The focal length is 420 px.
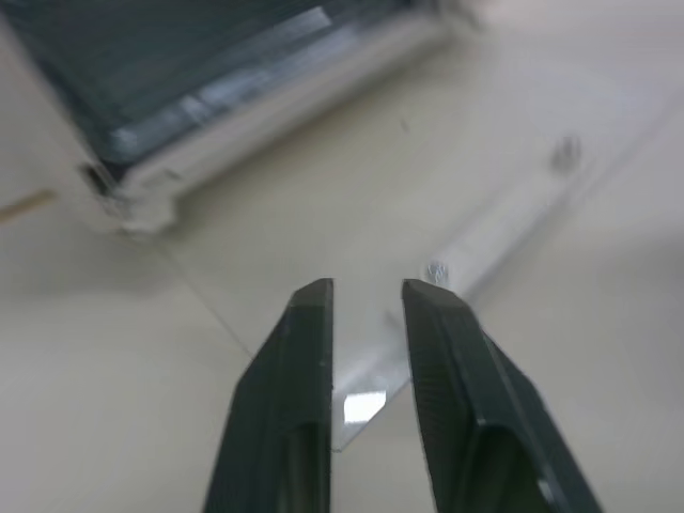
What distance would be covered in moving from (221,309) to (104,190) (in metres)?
0.07

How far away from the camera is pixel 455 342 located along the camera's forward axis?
0.225ft

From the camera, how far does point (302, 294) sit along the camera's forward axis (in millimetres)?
86

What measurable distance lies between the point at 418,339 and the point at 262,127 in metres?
0.17

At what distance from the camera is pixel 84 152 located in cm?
17.7

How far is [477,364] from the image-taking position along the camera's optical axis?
0.07m

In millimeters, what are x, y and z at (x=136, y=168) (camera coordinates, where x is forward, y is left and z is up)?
(189, 93, 41)

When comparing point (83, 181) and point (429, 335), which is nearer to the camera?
point (429, 335)

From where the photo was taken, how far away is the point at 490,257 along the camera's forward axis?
0.19 metres

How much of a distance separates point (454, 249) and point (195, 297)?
0.12 metres

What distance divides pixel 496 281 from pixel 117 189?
17.1 cm

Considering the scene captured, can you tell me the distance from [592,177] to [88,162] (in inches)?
9.29

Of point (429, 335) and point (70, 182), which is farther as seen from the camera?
point (70, 182)

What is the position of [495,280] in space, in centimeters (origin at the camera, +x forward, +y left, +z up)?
(18.1, -6.6, -1.0)

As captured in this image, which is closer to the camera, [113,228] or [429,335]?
[429,335]

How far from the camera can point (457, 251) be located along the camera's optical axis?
191 millimetres

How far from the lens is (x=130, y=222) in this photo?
19.5cm

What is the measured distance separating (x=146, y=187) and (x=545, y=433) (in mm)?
187

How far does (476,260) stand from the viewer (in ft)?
0.61

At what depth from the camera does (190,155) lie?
20.0 centimetres

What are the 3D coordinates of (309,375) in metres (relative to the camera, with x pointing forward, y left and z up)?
(0.067, 0.005, -0.019)
